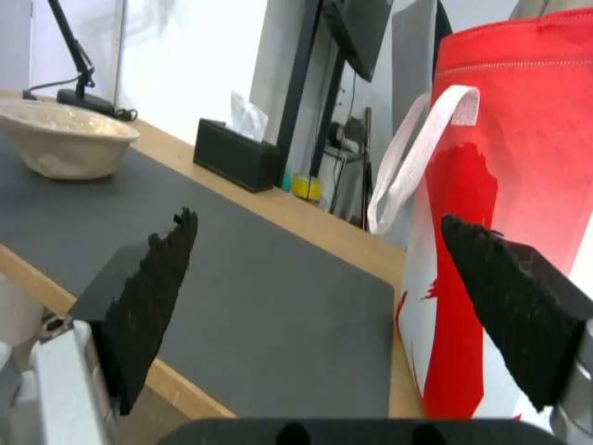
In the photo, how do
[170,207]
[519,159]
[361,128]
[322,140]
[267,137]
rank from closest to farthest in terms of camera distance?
[519,159] → [170,207] → [267,137] → [322,140] → [361,128]

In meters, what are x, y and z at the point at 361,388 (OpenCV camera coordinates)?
(0.077, 0.154, 0.364)

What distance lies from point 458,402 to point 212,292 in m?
0.303

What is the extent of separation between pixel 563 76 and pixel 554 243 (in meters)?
0.081

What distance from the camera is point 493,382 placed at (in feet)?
0.741

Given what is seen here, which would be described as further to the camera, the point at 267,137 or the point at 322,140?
the point at 322,140

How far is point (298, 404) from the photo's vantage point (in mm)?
320

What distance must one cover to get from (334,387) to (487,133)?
256 mm

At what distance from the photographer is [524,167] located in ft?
0.690

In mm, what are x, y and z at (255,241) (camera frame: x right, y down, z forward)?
(-82, 30, 565)

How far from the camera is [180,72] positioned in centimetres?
100.4

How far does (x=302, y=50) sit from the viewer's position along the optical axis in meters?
1.015

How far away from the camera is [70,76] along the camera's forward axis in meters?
1.124

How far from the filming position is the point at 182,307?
14.45 inches

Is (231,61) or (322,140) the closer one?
(231,61)

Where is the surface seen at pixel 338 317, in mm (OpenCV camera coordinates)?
(61, 112, 460)

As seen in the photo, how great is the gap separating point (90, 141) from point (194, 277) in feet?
0.863

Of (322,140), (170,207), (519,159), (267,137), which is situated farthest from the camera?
(322,140)

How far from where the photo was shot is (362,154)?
2.683 metres

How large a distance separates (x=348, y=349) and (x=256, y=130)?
0.572 meters

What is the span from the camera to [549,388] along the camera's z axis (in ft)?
0.263

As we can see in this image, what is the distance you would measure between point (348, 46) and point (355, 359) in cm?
105.7

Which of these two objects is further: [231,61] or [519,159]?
[231,61]
